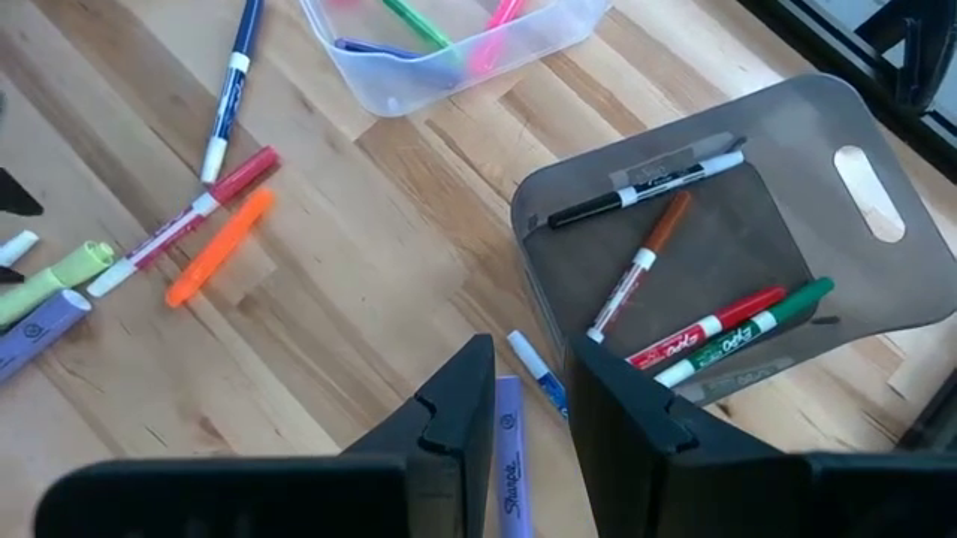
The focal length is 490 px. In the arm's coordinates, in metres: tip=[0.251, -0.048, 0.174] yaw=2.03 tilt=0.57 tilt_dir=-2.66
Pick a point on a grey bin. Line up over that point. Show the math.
Grey bin: at (703, 256)
Where the gripper would land: (507, 365)
Offset right in the image: about 0.126 m
Offset up in the image: about 0.068 m
Image right, in the arm's axes = (cos(yaw), sin(yaw)) = (cos(2.03), sin(2.03)) = (-0.443, 0.896)
Image up, in the arm's axes = (-sin(yaw), cos(yaw)) = (-0.896, -0.443)
Move = offset right * image right + offset up * image up = 0.126 * (-0.443, 0.896) + 0.068 * (-0.896, -0.443) = (-0.117, 0.083) m
New position = tip + move = (0.251, -0.048) + (-0.117, 0.083) = (0.134, 0.035) m
Distance to move = sqrt((-0.117)^2 + 0.083^2) = 0.143 m
Lined up before moving (within 0.02 m)? 0.143 >= 0.02, so no
